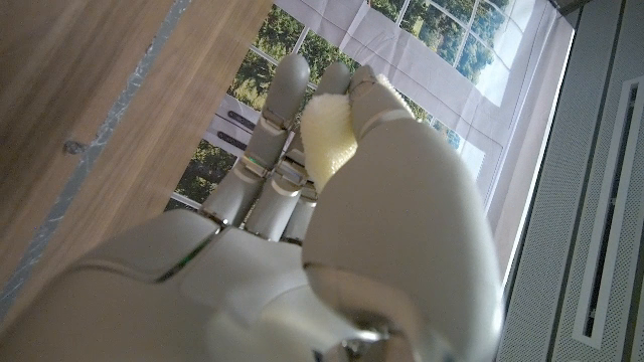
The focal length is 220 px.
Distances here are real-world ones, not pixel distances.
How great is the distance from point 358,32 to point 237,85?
0.33 meters

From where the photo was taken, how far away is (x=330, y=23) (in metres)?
0.55

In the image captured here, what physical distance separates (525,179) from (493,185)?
131mm

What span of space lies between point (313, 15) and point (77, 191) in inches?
21.49

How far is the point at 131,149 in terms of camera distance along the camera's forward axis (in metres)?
0.24

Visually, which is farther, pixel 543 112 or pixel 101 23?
pixel 543 112

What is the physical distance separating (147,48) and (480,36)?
2.737 ft

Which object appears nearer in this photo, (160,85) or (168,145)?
(160,85)

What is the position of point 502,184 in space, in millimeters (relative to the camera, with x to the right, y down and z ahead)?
(535, -12, 678)

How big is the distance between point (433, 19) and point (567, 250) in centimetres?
126.5

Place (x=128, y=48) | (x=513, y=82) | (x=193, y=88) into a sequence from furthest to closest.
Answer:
(x=513, y=82), (x=193, y=88), (x=128, y=48)

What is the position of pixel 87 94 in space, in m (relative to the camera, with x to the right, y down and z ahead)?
(-0.172, -0.063, 0.160)

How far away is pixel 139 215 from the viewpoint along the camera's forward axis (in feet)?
1.09

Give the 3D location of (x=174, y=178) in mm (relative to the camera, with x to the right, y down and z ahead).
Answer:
(-271, -17, 400)

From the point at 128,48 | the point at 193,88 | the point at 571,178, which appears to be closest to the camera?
the point at 128,48

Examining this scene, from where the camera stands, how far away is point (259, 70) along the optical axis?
0.49 m

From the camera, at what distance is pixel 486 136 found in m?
0.67

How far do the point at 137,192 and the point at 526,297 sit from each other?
1552 millimetres

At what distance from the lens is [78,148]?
0.551 ft

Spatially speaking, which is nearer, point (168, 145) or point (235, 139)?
point (168, 145)

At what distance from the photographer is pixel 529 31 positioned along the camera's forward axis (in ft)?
2.39

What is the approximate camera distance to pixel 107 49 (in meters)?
0.16

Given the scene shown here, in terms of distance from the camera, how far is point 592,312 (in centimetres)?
97.8
